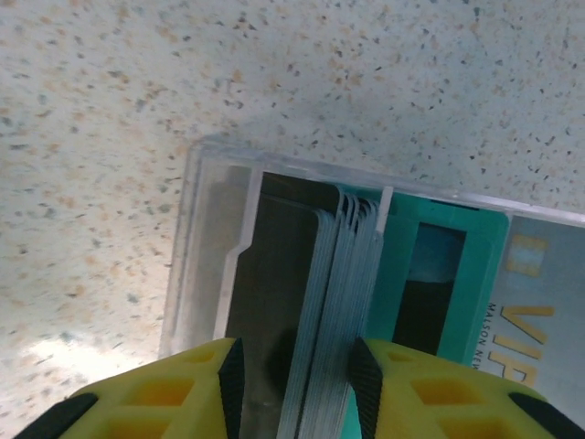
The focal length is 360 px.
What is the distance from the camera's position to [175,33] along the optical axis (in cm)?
11.9

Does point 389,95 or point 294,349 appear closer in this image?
point 294,349

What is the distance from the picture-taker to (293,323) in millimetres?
93

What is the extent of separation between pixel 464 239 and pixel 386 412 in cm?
5.2

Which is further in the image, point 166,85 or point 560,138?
point 560,138

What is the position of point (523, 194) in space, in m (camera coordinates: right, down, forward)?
(0.106, -0.013, 0.163)

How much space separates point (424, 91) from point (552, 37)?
6.6cm

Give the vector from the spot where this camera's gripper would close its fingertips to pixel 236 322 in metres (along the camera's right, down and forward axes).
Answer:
(-0.017, -0.007, 0.007)

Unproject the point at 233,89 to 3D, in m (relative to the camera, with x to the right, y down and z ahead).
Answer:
(-0.021, -0.047, 0.126)

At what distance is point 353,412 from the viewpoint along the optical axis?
10.0 centimetres

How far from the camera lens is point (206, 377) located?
70mm

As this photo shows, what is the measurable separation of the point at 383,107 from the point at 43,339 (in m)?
0.15

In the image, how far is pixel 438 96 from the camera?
14.5 cm

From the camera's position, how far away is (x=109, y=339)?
13.0 centimetres

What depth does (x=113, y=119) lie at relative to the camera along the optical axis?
0.389ft

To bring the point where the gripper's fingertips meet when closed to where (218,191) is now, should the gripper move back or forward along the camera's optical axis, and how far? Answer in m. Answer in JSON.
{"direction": "forward", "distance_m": 0.038}

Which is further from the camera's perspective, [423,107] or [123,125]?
[423,107]

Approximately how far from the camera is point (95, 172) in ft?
0.39

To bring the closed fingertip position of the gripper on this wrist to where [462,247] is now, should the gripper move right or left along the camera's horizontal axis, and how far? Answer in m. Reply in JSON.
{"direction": "right", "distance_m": 0.044}

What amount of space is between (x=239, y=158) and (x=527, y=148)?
0.13 meters

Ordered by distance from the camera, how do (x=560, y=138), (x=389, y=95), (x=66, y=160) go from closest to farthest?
(x=66, y=160)
(x=389, y=95)
(x=560, y=138)

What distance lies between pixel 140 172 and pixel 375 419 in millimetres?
104

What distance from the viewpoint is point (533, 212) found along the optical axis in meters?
0.17

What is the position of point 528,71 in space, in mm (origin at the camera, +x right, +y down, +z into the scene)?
(102, -65, 153)

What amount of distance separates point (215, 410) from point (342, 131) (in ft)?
0.35

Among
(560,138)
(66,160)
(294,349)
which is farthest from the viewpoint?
(560,138)

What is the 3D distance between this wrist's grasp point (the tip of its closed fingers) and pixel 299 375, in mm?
6
